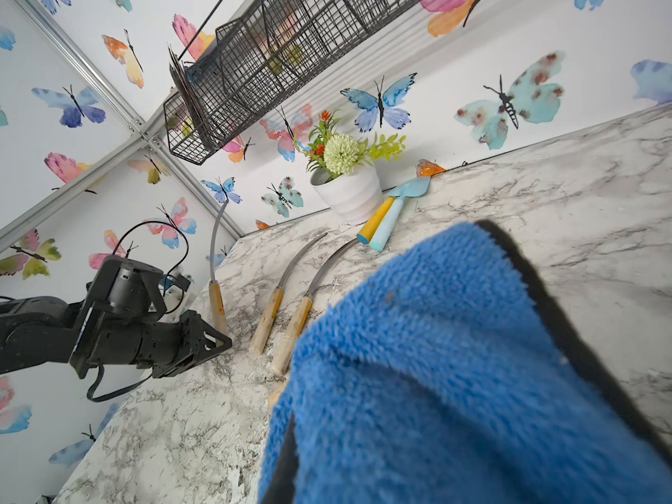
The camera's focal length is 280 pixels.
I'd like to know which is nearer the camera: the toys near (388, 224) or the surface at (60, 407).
the toys near (388, 224)

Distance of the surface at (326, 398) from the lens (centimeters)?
Somewhere near 6.3 cm.

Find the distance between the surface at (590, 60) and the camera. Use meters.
The camera is 0.401 m from the surface at (590, 60).

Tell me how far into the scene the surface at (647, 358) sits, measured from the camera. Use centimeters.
The surface at (647, 358) sits about 23.7 cm away.

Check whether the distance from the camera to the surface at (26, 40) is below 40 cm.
no

